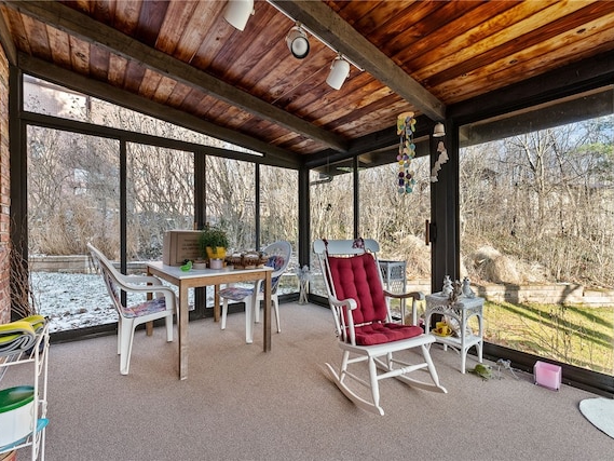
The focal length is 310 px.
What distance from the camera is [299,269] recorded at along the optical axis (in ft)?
16.4

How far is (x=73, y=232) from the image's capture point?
127 inches

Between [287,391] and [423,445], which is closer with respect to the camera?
[423,445]

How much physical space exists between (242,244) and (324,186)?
1536 mm

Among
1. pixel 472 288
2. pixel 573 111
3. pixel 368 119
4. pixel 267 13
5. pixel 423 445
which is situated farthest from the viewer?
pixel 368 119

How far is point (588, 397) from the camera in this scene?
2187 millimetres

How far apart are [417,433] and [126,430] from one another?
1.71 metres

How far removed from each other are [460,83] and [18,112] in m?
4.06

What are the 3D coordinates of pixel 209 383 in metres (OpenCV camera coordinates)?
(-0.74, 1.17, 2.37)

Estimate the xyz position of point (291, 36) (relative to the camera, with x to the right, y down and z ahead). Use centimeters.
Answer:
(-10, -125, 200)

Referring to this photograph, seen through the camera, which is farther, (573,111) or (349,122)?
(349,122)

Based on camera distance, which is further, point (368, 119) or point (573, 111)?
point (368, 119)

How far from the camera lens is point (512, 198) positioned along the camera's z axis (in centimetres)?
279

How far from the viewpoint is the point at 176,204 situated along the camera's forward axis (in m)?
3.91

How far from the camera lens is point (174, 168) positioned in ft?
12.8

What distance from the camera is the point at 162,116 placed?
363 centimetres

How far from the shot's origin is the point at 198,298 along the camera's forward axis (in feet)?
13.3

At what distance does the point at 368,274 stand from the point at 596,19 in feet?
7.22

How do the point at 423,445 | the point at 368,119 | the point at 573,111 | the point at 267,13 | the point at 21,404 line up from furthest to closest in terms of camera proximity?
the point at 368,119 > the point at 573,111 > the point at 267,13 > the point at 423,445 > the point at 21,404

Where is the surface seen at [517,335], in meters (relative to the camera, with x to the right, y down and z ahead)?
(1.86, 0.92, 2.75)

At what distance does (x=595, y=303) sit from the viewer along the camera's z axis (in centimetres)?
236

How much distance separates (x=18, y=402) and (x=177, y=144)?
3238mm

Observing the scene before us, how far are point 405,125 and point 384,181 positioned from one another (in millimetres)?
980
